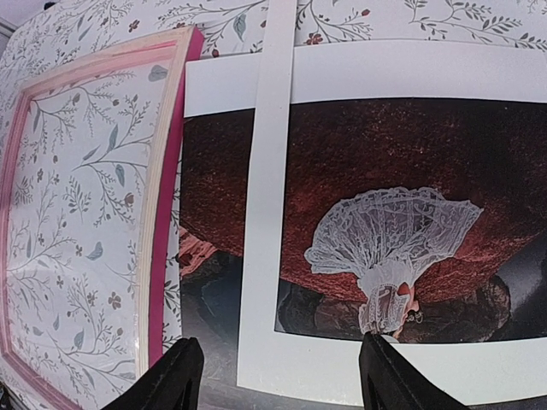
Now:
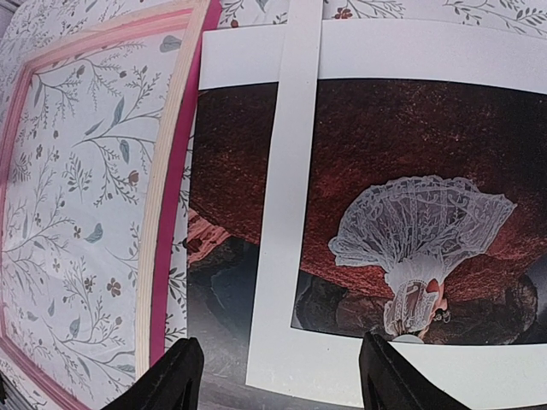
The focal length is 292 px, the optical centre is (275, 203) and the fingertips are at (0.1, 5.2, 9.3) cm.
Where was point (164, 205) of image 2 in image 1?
[157, 224]
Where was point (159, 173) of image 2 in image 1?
[152, 195]
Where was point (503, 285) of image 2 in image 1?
[474, 286]
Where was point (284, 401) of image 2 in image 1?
[273, 400]
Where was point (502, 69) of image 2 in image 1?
[467, 81]
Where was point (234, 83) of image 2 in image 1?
[216, 110]
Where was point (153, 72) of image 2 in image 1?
[143, 100]
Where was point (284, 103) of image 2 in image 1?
[260, 128]
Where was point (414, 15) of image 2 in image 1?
[381, 35]
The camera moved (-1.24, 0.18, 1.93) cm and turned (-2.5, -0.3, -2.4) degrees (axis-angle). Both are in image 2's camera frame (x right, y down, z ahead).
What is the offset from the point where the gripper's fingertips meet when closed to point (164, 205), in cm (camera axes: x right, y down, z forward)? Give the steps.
In image 1: (157, 224)
Lens distortion: small
Corrected for the turn = (157, 224) rotated by (2.5, 0.3, 2.4) degrees = (158, 206)
Disparity in x = 158 - 164 = -6 px, too small to triangulate
Estimated depth ≈ 18.6 cm
Right of the camera ≈ -7.4 cm
Down from the camera ≈ 0.1 cm
From the fingertips = (right, down, depth) - fingertips = (-7.4, 0.1, 18.6) - (0.1, 5.2, 9.3) = (-7.5, -5.1, 9.3) cm
Would closing now pinch that exact spot? no
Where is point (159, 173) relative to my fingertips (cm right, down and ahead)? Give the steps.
In image 1: (152, 195)
Lens distortion: small
Corrected for the turn = (152, 195) rotated by (2.5, 0.3, 2.4) degrees = (154, 177)
Disparity in x = 154 - 159 = -5 px, too small to triangulate
Estimated depth ≈ 18.5 cm
Right of the camera ≈ -7.8 cm
Down from the camera ≈ -2.0 cm
From the fingertips = (right, down, depth) - fingertips = (-7.8, -2.0, 18.5) - (0.1, 5.2, 9.3) = (-7.9, -7.2, 9.2) cm
Would closing now pinch that exact spot? no
